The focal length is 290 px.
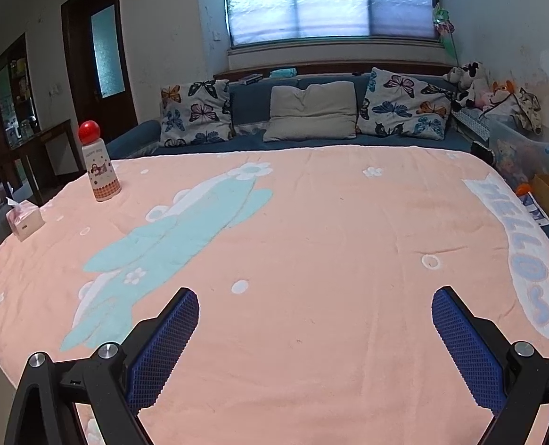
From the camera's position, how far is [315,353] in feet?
0.817

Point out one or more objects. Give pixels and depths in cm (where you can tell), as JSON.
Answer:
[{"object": "red-capped bottle", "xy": [98, 166], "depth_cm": 58.0}, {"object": "tissue box", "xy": [25, 220]}]

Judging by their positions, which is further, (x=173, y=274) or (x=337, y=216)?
(x=337, y=216)

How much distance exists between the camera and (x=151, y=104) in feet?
7.302

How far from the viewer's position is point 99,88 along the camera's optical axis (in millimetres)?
2472

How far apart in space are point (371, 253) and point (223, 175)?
38.6cm

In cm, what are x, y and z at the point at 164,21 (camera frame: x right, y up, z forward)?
(-95.5, 158.4, 180.4)

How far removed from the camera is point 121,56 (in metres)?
2.007

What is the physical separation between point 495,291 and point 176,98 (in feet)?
6.912

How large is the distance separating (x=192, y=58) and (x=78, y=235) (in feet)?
6.522

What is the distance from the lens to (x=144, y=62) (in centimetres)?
202.2

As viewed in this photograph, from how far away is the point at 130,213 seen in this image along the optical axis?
0.544 m

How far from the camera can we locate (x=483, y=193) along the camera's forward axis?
0.424 m

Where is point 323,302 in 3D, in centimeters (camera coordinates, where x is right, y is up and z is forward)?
(5.1, -8.6, 30.0)

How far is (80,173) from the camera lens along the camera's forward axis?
2.685 metres

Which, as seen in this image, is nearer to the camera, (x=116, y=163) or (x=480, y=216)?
(x=480, y=216)

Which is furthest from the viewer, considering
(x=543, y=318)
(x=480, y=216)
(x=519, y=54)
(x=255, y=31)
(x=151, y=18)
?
(x=255, y=31)

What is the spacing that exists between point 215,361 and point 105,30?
3.273 m
